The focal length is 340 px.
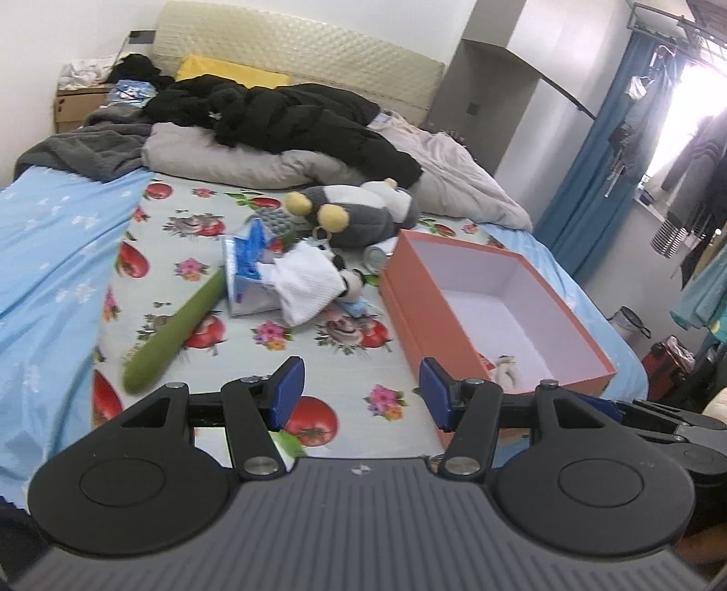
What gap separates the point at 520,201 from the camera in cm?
236.3

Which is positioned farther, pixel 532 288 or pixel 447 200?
pixel 447 200

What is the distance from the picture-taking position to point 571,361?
1.770 ft

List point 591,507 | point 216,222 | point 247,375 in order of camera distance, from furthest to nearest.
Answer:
1. point 216,222
2. point 247,375
3. point 591,507

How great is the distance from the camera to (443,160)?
1.405 m

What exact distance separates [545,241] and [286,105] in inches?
98.25

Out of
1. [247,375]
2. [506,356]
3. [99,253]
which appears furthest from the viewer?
[506,356]

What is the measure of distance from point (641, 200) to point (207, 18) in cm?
270.9

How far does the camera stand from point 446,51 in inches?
75.08

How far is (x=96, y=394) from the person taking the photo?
245mm

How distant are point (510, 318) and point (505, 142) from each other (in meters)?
1.805

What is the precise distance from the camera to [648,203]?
1395mm

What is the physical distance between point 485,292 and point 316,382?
1.523ft

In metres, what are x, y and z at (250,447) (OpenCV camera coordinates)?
(-0.025, 0.035, 0.066)

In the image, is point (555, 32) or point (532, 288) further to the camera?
point (555, 32)

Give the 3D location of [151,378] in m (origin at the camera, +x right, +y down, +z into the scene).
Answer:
(-0.243, 0.107, 0.325)

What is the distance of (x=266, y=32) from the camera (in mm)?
1506

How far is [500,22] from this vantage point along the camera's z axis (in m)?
1.481

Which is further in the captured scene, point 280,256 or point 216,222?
point 216,222

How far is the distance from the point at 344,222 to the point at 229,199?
0.286 meters

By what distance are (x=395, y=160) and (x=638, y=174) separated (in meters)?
1.414

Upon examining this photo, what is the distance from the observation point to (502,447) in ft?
1.329

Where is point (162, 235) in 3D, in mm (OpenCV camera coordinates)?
(-363, -92, 537)
